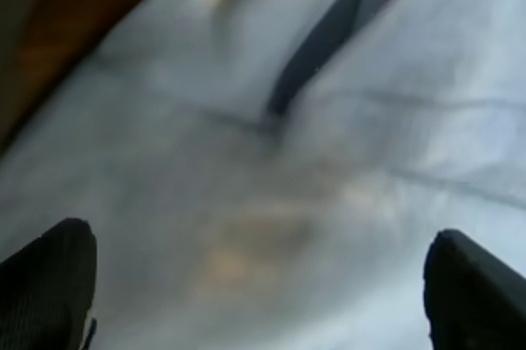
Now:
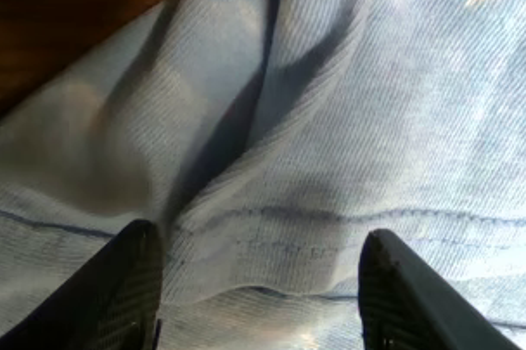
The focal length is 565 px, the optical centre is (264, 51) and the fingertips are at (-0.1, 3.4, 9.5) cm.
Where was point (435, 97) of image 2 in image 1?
out of view
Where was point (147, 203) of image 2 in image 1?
[262, 75]
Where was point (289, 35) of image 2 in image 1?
out of view
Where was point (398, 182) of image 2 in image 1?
[482, 74]
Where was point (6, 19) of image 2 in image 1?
out of view
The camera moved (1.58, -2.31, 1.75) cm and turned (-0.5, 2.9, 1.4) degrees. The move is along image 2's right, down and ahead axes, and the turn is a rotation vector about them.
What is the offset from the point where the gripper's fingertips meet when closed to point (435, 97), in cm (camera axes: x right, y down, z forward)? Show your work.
Same point in image 1: out of view, so can't triangulate
Depth by eye ≈ 10.8 cm
Right of the camera = (x - centre x) * depth / focal length = (435 - 264) * 10.8 / 565 = 3.3 cm
Down from the camera = (y - centre y) * depth / focal length = (97 - 51) * 10.8 / 565 = 0.9 cm
Offset = (right, down, depth) - fingertips = (3.3, 0.9, 10.8) - (-0.1, 3.4, 9.5) = (3.4, -2.5, 1.3) cm
Would closing now pinch that exact spot? no
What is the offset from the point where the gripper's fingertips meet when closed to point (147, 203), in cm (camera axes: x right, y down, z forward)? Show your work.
Same point in image 1: (262, 75)
Lens distortion: small
With the camera's turn undone = (262, 75) rotated by (0.5, -2.9, -1.4) degrees = (234, 70)
Disparity in y = 70 - 203 = -133 px
Pixels from centre = 70 - 51 = 19 px
Depth = (focal length * move down - pixels from centre * move ahead) / disparity = (565 * (-2.31) - 19 * 1.75) / (-133) = (-1305.15 - 33.25) / (-133) = -1338.4 / (-133) = 10.1 cm
Right of the camera = (x - centre x) * depth / focal length = (147 - 264) * 10.1 / 565 = -2.1 cm
Down from the camera = (y - centre y) * depth / focal length = (203 - 51) * 10.1 / 565 = 2.7 cm
Offset = (right, down, depth) - fingertips = (-2.1, 2.7, 10.1) - (-0.1, 3.4, 9.5) = (-2.0, -0.7, 0.6) cm
Would closing now pinch that exact spot? maybe
